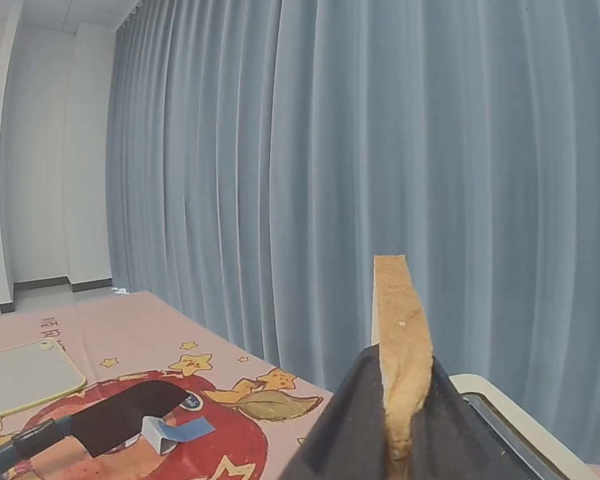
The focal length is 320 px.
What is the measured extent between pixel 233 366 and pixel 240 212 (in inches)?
36.83

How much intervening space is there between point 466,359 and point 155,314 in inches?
33.33

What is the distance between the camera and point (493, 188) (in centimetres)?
67.4

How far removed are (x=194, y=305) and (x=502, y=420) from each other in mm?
2016

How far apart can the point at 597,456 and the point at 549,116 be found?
95.9 cm

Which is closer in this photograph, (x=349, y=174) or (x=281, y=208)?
(x=349, y=174)

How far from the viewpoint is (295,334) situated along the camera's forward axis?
1.30 m

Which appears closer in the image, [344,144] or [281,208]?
[344,144]

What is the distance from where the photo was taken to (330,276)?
1.15 meters

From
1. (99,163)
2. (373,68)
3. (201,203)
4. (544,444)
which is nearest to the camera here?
(544,444)

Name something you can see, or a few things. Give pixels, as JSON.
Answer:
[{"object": "bread", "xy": [401, 353]}]

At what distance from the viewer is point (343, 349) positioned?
117.6cm

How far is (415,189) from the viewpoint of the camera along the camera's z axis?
84.6cm

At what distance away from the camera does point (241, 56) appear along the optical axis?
1356 mm

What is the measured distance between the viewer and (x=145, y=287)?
271.5 centimetres

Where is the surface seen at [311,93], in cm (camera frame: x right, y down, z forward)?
(2.3, -53.6, 113.3)

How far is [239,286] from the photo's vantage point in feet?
5.11

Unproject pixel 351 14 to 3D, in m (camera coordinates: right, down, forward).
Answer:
(0.141, -0.787, 0.962)
